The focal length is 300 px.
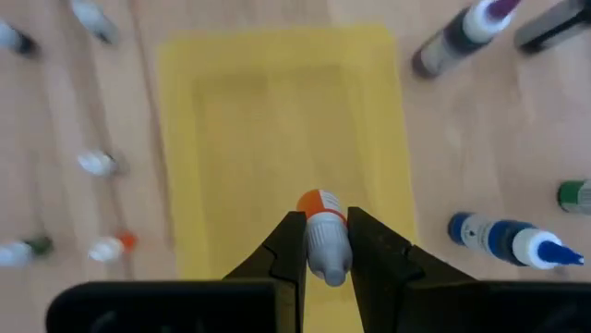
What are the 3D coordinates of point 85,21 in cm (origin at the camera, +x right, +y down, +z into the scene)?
(-17.4, -12.0, 24.2)

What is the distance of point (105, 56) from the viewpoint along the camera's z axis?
0.270m

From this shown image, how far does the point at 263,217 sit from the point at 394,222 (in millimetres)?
127

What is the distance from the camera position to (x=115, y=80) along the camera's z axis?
0.270 m

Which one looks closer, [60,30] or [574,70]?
[60,30]

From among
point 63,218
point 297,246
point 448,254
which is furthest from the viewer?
point 448,254

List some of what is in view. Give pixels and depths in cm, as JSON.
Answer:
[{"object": "tiny orange dropper bottle", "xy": [320, 205], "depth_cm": 10.4}]

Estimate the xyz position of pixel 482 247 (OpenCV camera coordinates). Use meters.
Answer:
(0.161, 0.069, 0.256)

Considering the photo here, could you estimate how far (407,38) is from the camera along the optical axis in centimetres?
29.3

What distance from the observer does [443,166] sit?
29.5 centimetres

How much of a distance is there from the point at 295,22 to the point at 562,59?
27.9 centimetres

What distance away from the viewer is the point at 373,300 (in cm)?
7.4

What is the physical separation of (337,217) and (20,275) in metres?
0.316

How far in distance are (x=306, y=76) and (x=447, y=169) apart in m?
0.167

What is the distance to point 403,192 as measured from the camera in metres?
0.291

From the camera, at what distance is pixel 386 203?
0.290 metres

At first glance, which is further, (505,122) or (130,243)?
(505,122)

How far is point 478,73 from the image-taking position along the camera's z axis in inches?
11.76
